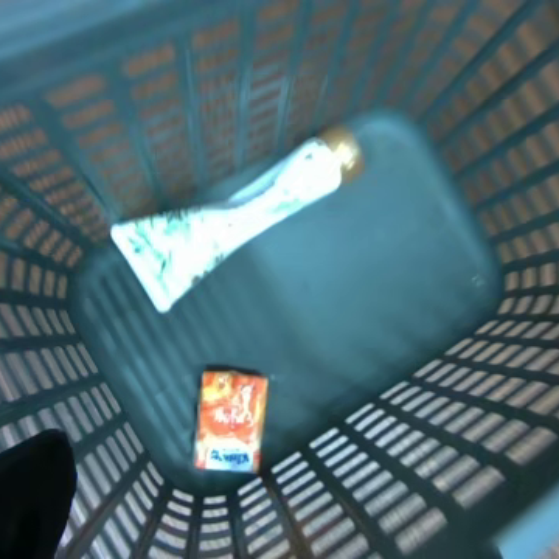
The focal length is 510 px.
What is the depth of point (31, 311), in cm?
32.6
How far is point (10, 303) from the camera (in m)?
0.30
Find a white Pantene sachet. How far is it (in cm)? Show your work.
Location: (174, 243)
Edges: (135, 272), (352, 135)
Span in the image = √((352 - 135)² + (272 - 135)²) = 257 px
Real span ≈ 20.8 cm
Distance = focal length · real span / span in the image = 510 · 20.8 / 257 = 41.3 cm
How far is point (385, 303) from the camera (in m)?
0.46
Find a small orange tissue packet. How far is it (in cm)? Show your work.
Location: (232, 388)
Edges: (226, 469), (235, 370)
Span in the image = √((235 - 226)² + (469 - 370)²) = 99 px
Real span ≈ 7.6 cm
Distance = focal length · real span / span in the image = 510 · 7.6 / 99 = 39.2 cm
